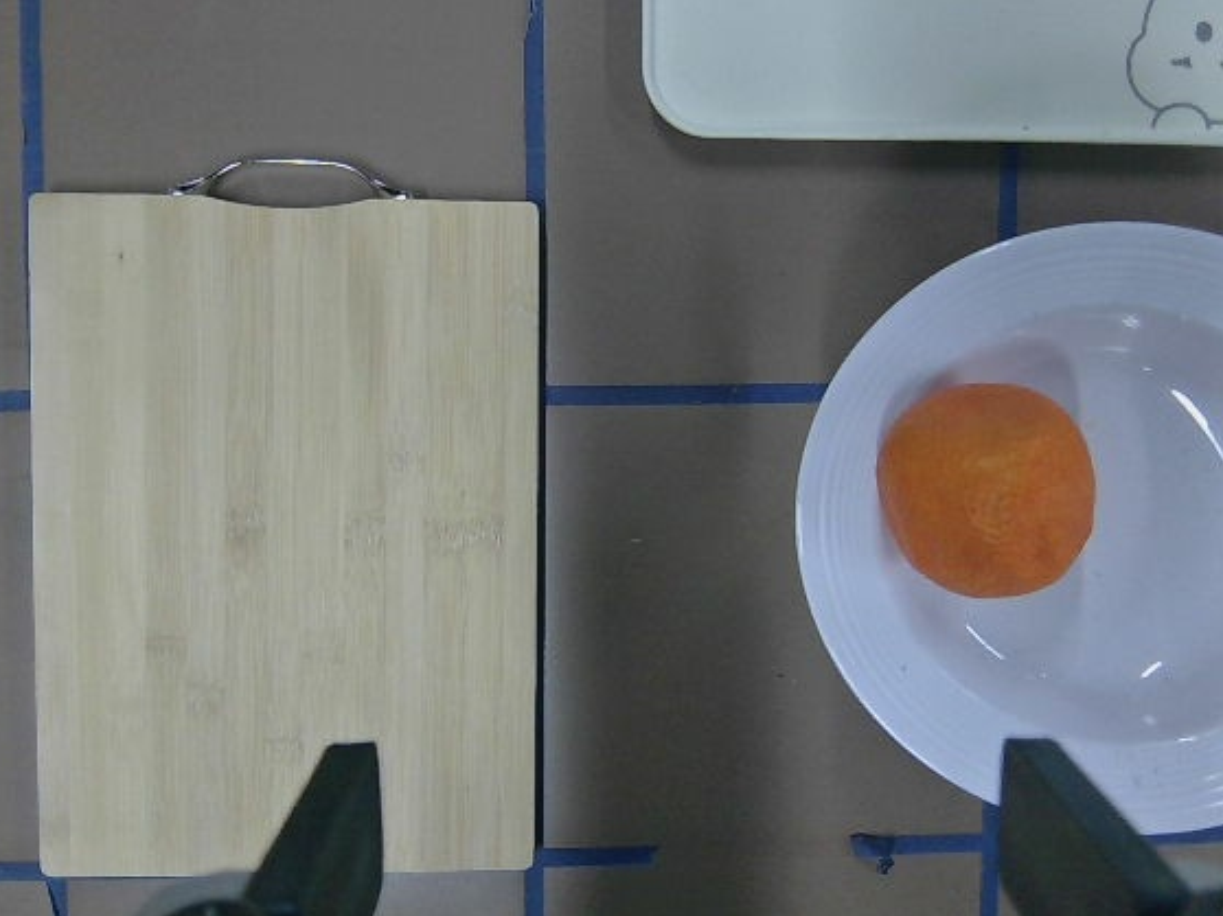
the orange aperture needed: 0.095 metres.
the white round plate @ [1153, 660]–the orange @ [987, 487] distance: 0.161 metres.
